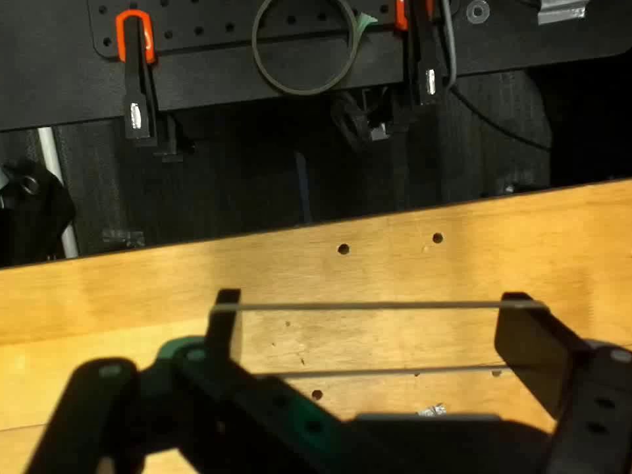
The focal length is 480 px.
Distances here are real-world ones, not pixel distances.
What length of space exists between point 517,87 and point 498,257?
95.8 cm

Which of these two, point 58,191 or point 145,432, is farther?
point 58,191

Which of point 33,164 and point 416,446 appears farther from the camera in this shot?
point 33,164

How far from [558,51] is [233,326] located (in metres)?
0.398

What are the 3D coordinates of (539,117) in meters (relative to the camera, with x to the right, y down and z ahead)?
(0.553, -0.298, 1.251)

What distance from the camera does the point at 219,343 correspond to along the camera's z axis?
4.82 inches

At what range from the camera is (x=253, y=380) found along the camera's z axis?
0.097m

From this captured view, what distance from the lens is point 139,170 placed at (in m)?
1.186

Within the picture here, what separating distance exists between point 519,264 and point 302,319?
19.3cm

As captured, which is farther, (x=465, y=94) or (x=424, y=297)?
(x=465, y=94)

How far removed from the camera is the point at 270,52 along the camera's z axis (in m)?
0.397

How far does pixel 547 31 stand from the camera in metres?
0.408

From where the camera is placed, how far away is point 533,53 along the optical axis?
1.345 ft

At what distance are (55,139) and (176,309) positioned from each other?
3.167 ft

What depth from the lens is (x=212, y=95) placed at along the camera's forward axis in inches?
15.76

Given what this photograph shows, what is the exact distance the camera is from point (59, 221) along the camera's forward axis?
1135 mm

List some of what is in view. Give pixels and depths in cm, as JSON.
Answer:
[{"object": "elastic rubber", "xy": [369, 305], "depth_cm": 42.5}, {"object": "dark side shelf", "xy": [27, 72], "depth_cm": 38.8}, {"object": "roll", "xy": [306, 87], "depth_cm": 40.3}]

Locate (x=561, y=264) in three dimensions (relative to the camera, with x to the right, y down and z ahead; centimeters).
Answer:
(21.0, 2.4, 43.3)
